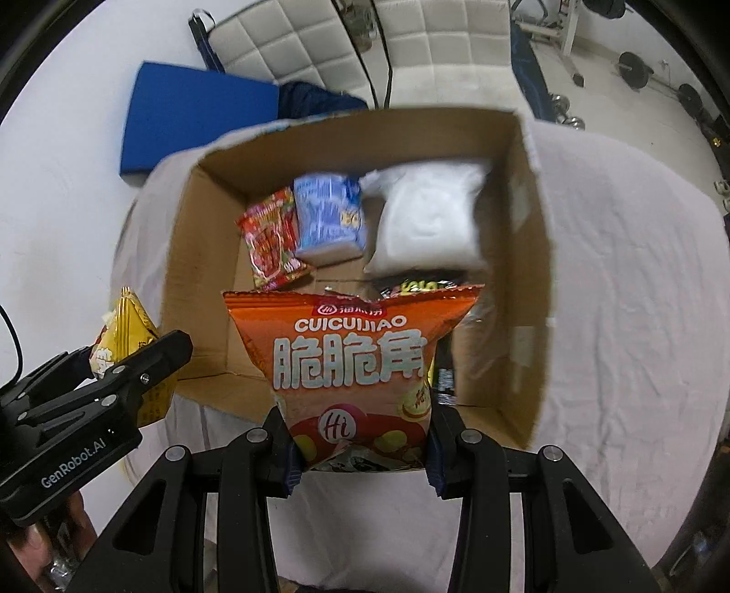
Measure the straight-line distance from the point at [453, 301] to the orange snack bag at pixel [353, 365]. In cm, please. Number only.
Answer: 3.4
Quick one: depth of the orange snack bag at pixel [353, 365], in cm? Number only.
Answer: 7.3
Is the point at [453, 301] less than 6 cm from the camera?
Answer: No.
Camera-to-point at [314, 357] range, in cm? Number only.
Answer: 7.3
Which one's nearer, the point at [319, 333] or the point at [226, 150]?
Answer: point at [319, 333]
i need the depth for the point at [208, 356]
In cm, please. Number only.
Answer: 28.8
